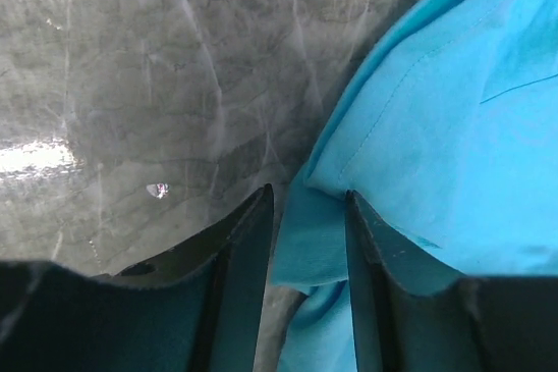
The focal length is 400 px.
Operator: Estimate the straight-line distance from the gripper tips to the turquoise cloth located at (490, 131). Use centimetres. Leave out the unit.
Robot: 10
